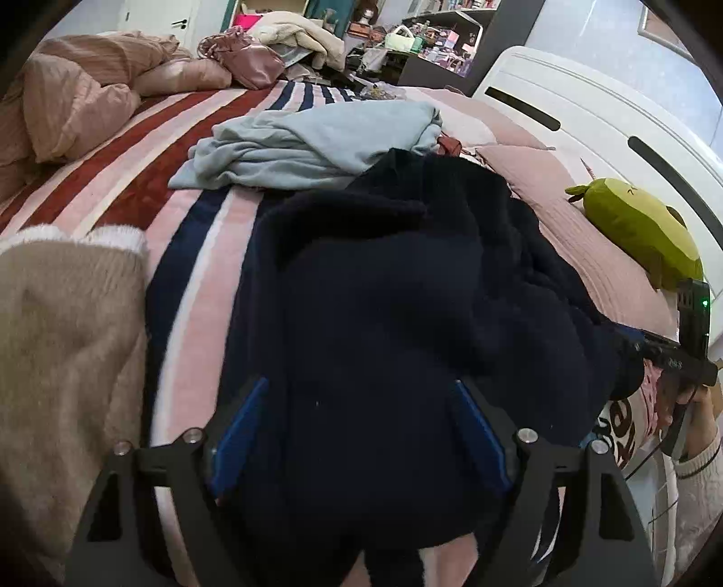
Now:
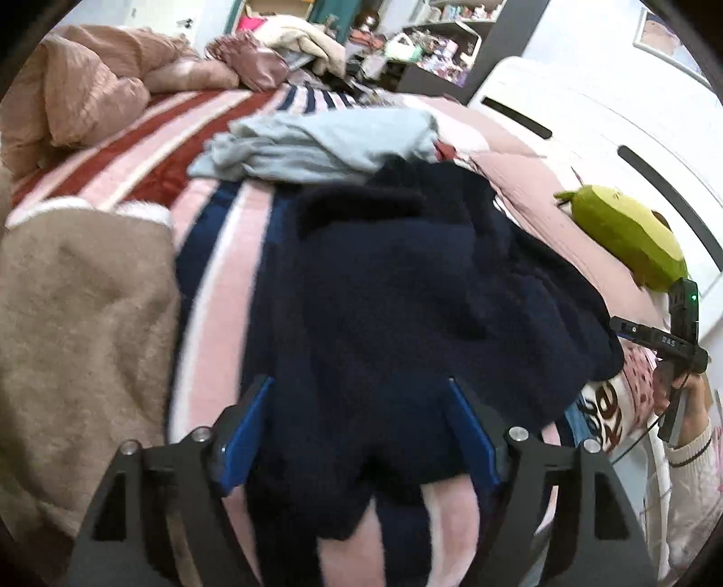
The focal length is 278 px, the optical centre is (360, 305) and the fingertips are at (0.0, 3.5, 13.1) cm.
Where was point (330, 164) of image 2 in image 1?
[320, 166]
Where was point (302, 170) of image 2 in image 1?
[289, 174]
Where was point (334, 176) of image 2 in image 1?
[325, 180]
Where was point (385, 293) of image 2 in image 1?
[377, 319]
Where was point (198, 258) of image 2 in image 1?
[172, 285]
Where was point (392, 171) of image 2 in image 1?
[393, 171]
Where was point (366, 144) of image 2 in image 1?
[359, 142]
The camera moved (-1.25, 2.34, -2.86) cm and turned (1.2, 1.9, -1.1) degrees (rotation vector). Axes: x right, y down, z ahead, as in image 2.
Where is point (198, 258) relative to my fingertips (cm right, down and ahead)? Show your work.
Same point in image 1: (172, 285)
Lens distortion: too large to triangulate
Depth ≈ 19.2 cm
Right of the camera ≈ -12.9 cm
Down from the camera ≈ -3.7 cm
Offset = (right, down, depth) − fingertips = (-12.9, -3.7, 19.2) − (0.0, 3.5, 13.1) = (-12.9, -7.2, 6.1) cm
Between the fingers? no
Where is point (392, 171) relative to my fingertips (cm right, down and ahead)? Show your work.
Same point in image 1: (393, 171)
Lens distortion: too large to triangulate
Depth ≈ 23.4 cm
Right of the camera ≈ 3.0 cm
Down from the camera ≈ -12.4 cm
Offset = (right, down, depth) − fingertips = (3.0, -12.4, 23.4) − (0.0, 3.5, 13.1) = (3.0, -15.9, 10.3) cm
Between the fingers? no
